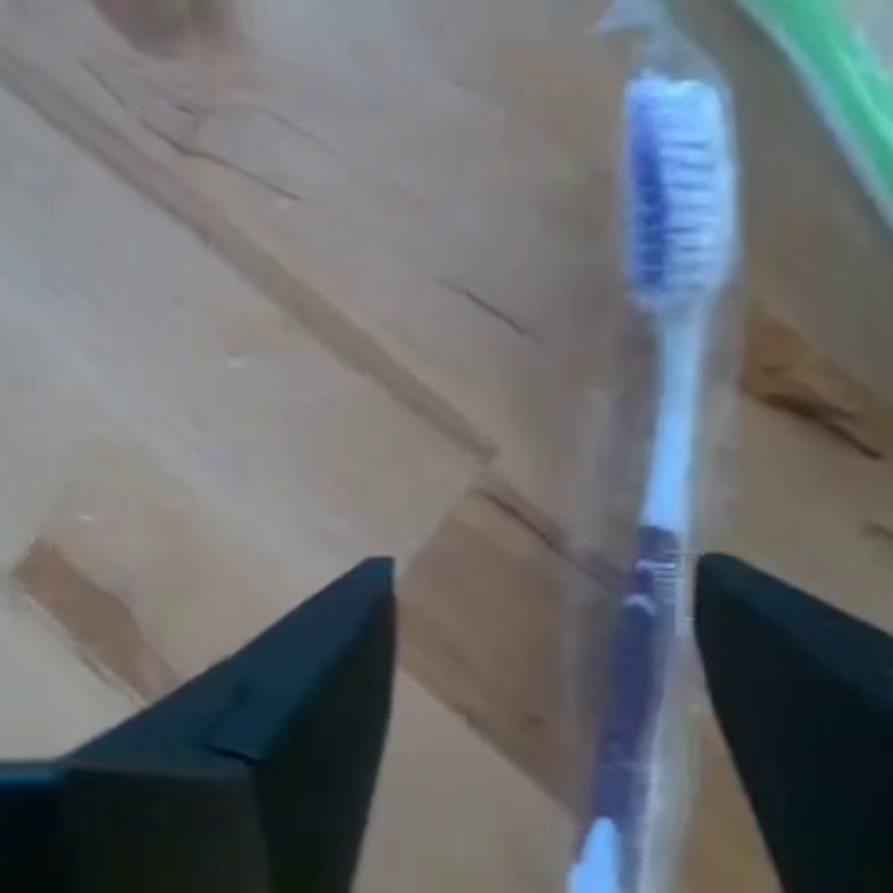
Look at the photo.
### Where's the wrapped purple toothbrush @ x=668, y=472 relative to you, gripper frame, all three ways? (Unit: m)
right: 0.019, up: 0.006 and forward: 0.024

